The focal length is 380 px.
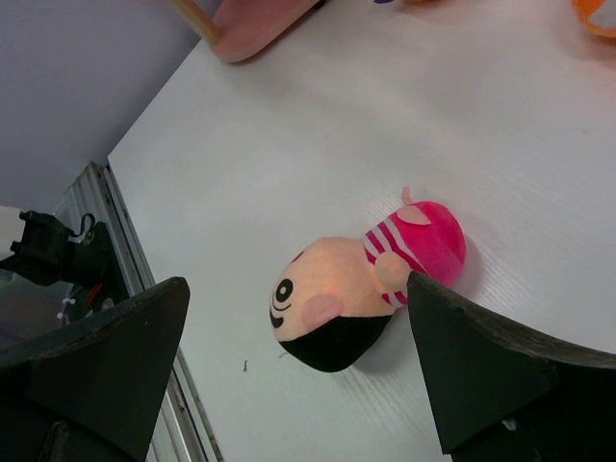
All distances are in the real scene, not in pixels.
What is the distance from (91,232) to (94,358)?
0.68m

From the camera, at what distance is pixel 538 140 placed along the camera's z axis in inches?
12.81

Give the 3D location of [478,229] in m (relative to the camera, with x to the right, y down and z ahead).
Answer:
(0.146, -0.004, 0.327)

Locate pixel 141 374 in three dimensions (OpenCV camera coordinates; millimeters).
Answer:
(-48, 40, 107)

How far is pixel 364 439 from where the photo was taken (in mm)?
319

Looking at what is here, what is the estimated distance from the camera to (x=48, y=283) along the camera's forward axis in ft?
1.78

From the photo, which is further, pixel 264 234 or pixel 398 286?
pixel 264 234

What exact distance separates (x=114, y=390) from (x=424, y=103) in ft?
1.29

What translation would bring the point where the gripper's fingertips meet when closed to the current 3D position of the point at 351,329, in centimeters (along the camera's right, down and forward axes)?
(3.6, 5.1, 13.0)

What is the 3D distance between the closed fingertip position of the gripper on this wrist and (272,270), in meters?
0.29

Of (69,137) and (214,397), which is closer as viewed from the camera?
(214,397)

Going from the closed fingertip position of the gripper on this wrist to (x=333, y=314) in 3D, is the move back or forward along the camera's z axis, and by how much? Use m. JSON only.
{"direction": "forward", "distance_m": 0.123}

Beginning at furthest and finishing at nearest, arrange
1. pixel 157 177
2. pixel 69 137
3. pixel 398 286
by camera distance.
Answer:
pixel 69 137
pixel 157 177
pixel 398 286

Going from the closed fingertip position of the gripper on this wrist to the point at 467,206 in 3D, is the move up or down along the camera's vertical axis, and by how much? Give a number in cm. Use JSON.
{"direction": "up", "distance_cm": 4.4}

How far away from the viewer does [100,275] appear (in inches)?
23.46

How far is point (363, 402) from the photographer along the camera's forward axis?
1.083 ft

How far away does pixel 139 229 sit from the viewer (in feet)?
2.01

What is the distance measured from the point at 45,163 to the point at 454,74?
0.76 meters

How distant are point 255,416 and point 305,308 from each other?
17.7cm

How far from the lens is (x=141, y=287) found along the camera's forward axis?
1.828ft

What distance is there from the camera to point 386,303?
293mm

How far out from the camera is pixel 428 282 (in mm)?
128

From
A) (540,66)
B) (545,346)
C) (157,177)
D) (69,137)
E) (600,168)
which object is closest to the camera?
(545,346)

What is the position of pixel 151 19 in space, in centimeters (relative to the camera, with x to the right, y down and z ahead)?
(-28.7, -38.8, 68.2)

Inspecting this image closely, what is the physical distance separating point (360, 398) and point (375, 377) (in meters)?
0.02

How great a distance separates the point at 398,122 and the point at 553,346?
0.36 m

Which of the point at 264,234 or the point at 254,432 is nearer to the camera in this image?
the point at 254,432
